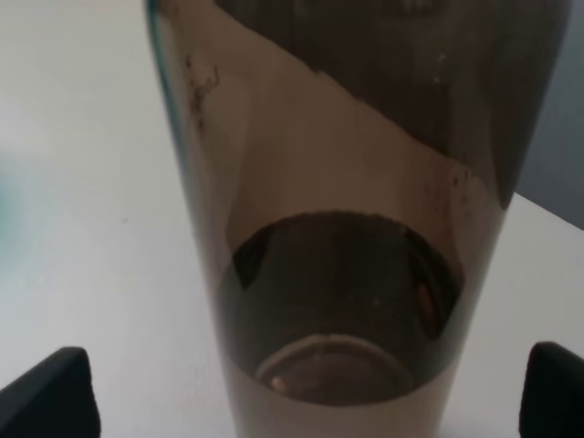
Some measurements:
### How far into the scene is pixel (495, 370), counting from the camera?
approx. 8.3 in

### Calculate the distance from pixel (553, 282) to pixel (530, 328).
approx. 1.1 in

### Give me the depth of pixel (553, 282).
approx. 9.3 in

### From where this photo was taken, how far away is pixel (530, 328)?
approx. 8.7 in

### Quick one: depth of pixel (218, 394)?
approx. 8.0 in

